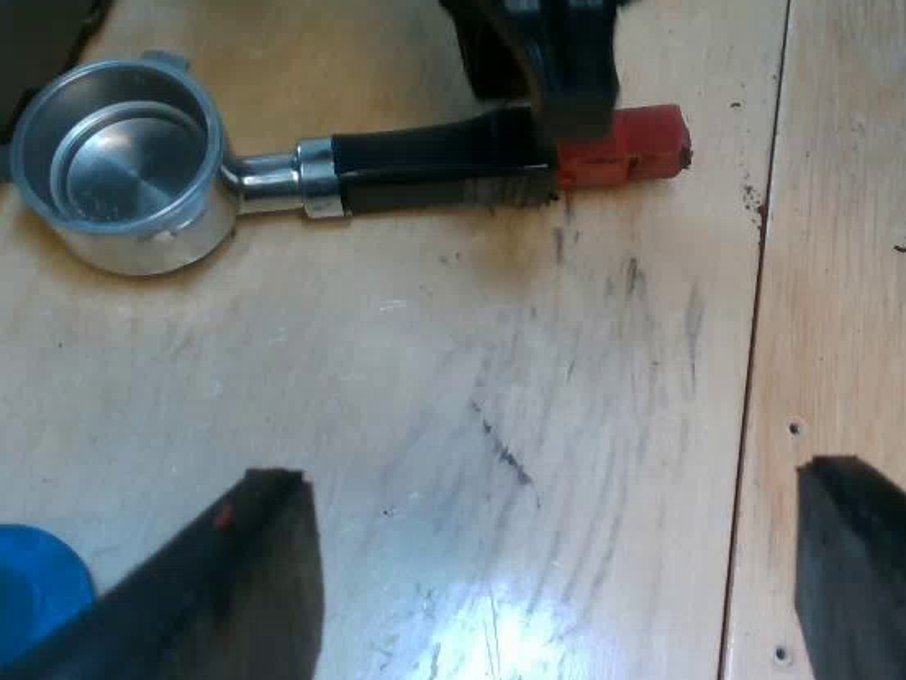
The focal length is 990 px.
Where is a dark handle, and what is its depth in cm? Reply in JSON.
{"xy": [485, 159], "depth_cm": 32.3}
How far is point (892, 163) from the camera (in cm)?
37.0
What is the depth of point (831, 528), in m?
0.11
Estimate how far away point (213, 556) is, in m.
0.09
